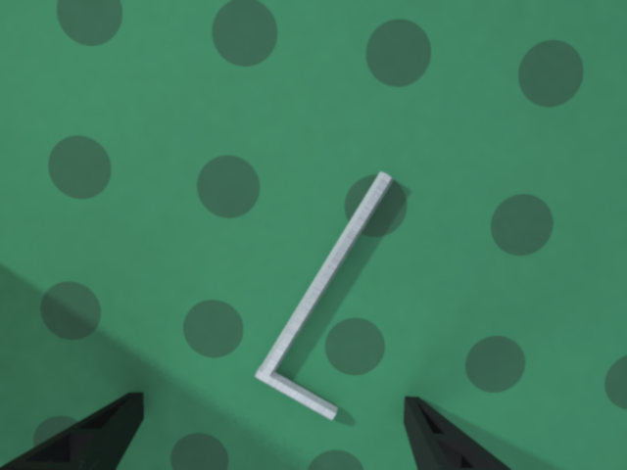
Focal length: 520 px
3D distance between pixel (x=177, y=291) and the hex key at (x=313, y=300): 0.04 m
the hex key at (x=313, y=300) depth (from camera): 0.16 m
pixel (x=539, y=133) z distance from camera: 0.15 m
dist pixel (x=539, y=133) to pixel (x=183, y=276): 0.11 m
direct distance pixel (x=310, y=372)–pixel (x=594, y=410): 0.09 m
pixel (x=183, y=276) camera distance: 0.16 m
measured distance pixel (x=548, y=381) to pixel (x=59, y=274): 0.15 m
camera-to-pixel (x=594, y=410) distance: 0.16 m
